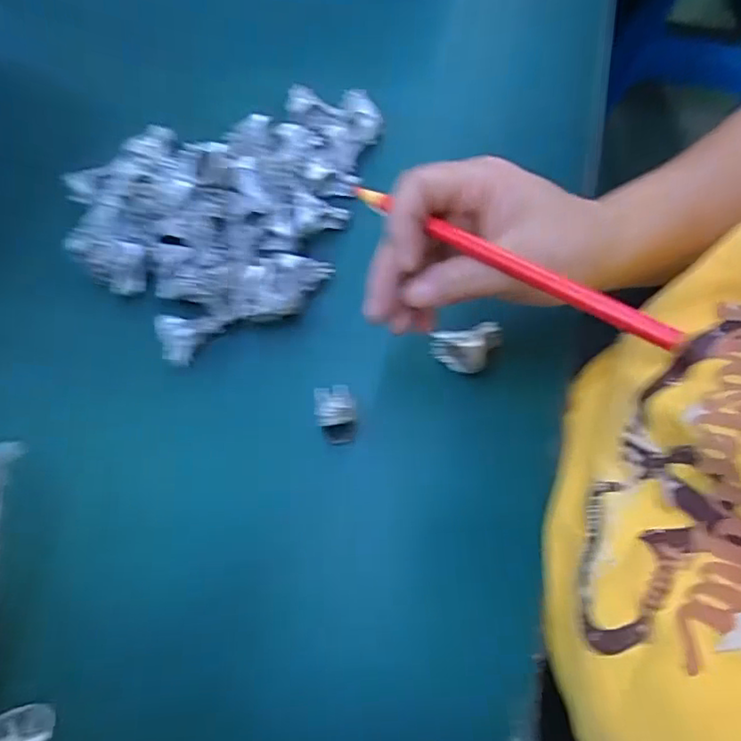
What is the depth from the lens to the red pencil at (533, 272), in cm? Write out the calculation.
Edge pixels: (353, 189), (680, 344)
True size across the line of sight ≈ 15.9 cm
Size in pixels = √((680 - 353)² + (344 - 189)²) = 362 px
Focal length ≈ 600 px
Depth = focal length · true size / size in pixels = 600 · 15.9 / 362 = 26.4 cm
